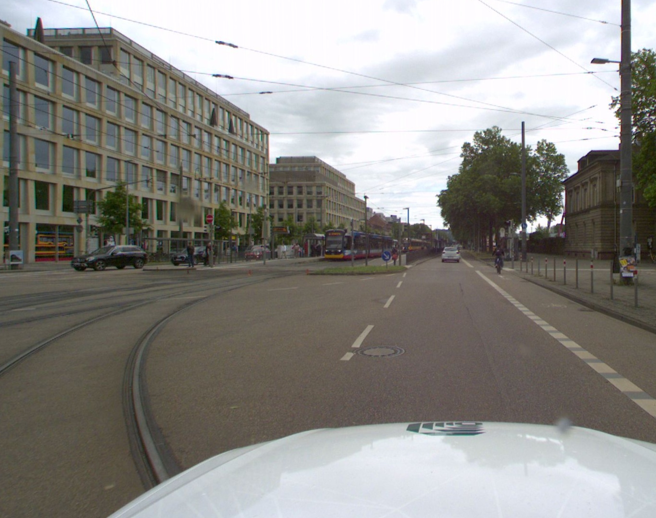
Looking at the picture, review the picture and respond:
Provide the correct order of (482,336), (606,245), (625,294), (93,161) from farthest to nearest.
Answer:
(93,161), (606,245), (625,294), (482,336)

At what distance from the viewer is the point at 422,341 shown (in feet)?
25.3

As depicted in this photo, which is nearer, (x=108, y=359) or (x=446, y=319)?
(x=108, y=359)

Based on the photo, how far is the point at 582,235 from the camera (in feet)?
156

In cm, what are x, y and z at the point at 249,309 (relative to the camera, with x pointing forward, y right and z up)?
(1253, -178, -124)

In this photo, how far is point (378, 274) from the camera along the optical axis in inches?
1010

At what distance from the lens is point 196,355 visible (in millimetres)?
7214

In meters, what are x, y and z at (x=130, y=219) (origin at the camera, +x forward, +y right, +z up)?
(46.88, -16.76, 3.53)

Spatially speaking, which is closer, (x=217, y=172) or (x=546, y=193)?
(x=546, y=193)

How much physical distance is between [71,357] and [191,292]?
1003 centimetres

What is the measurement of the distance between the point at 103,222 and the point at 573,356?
152ft

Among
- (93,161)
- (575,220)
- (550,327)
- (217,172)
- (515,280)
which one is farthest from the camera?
(217,172)

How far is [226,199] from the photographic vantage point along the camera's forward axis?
3171 inches

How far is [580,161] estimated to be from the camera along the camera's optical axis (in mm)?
48823

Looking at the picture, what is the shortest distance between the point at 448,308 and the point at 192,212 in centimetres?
6290

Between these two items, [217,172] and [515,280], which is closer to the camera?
[515,280]

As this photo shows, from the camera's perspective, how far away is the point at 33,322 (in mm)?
11528

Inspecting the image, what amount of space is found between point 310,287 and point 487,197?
42912 mm

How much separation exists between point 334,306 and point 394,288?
5271mm

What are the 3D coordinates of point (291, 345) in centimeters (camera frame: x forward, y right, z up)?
(760, -47, -133)

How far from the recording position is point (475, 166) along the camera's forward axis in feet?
210

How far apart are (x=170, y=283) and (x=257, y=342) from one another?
15.2 meters

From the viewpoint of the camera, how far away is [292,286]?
19358 millimetres
